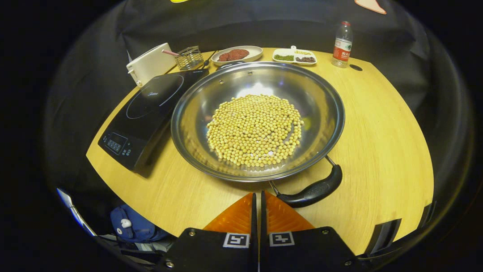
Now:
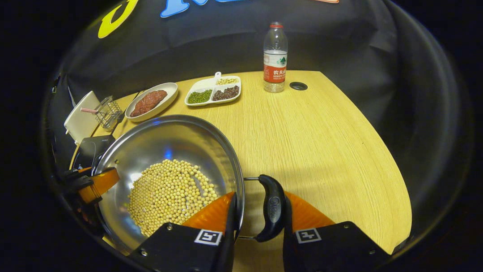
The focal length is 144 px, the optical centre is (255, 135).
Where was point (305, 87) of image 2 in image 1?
[361, 69]
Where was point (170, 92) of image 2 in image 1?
[252, 52]
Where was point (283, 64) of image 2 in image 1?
[349, 49]
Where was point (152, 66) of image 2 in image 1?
[233, 31]
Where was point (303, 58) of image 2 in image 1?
[360, 51]
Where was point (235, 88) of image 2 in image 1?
[311, 58]
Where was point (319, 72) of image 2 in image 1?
[370, 63]
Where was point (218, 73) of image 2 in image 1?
[293, 46]
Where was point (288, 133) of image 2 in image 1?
[351, 91]
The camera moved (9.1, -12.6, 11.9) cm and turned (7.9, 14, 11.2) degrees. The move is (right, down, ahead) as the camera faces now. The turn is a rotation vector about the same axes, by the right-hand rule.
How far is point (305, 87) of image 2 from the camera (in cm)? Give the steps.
In image 1: (361, 69)
Lens distortion: too large to triangulate
Estimated depth ≈ 39.2 cm
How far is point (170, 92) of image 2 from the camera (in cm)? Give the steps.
In image 1: (252, 52)
Lens distortion: too large to triangulate
Estimated depth ≈ 42.2 cm
